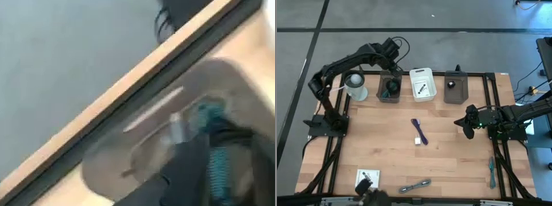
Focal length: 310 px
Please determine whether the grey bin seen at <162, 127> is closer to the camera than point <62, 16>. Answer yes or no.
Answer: Yes
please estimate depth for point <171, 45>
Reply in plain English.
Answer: Depth: 28.4 cm.
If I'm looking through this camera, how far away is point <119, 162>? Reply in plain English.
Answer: I'd estimate 30.2 cm.
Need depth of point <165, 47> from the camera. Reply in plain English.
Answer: I'd estimate 28.7 cm.
